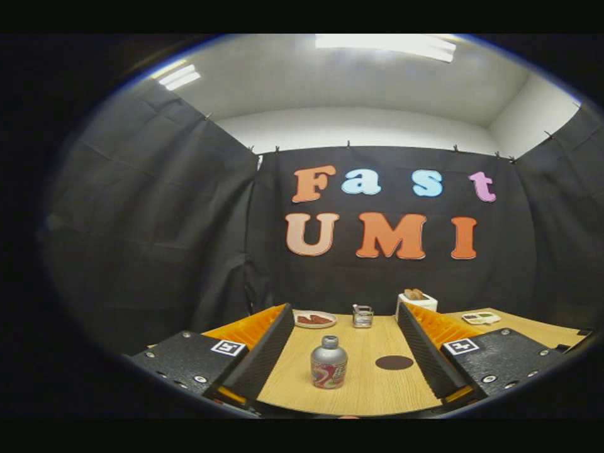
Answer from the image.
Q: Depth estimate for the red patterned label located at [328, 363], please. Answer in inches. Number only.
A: 11.7
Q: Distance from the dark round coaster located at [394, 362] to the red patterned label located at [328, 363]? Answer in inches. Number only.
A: 9.2
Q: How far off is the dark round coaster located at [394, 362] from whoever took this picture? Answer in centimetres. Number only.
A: 38.1
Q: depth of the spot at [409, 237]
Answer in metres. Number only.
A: 0.927
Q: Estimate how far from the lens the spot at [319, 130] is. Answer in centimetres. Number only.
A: 164.4
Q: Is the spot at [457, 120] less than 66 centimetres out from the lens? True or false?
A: false
